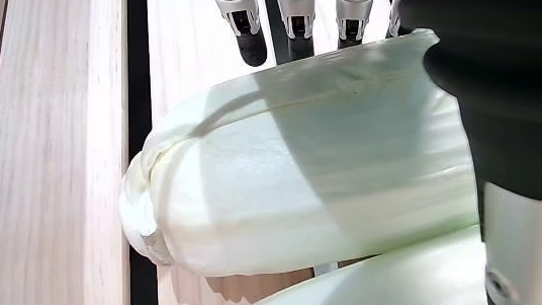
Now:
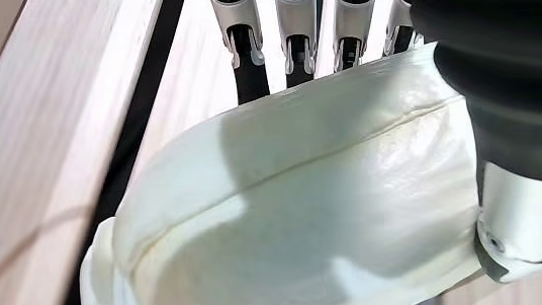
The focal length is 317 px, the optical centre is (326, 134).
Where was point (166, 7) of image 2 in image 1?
[133, 28]
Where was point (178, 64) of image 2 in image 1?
[162, 75]
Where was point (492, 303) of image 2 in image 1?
hidden
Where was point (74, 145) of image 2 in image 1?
[88, 181]
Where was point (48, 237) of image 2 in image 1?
[92, 275]
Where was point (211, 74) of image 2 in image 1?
[197, 74]
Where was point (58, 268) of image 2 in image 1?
[111, 300]
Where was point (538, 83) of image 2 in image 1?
on the gripper
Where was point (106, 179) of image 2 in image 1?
hidden
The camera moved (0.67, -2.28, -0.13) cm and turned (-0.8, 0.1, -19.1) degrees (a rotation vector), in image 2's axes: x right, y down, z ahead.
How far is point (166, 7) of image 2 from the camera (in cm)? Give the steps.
In image 1: (133, 28)
Lens distortion: small
With the camera's turn undone = (133, 28) rotated by (0.8, -0.1, 19.1) degrees = (177, -35)
Disparity in y = -35 - 7 = -42 px
Pixels from centre = -35 - 134 = -169 px
Depth = (focal length * move down - pixels from centre * move ahead) / disparity = (317 * (-2.28) - (-169) * (-0.13)) / (-42) = (-722.76 - 21.97) / (-42) = -744.73 / (-42) = 17.7 cm
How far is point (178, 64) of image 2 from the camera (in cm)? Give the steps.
In image 1: (162, 75)
Lens distortion: small
With the camera's turn undone = (162, 75) rotated by (0.8, -0.1, 19.1) degrees = (190, 20)
Disparity in y = 20 - 64 = -44 px
Pixels from centre = 20 - 134 = -114 px
Depth = (focal length * move down - pixels from centre * move ahead) / disparity = (317 * (-2.28) - (-114) * (-0.13)) / (-44) = (-722.76 - 14.82) / (-44) = -737.58 / (-44) = 16.8 cm
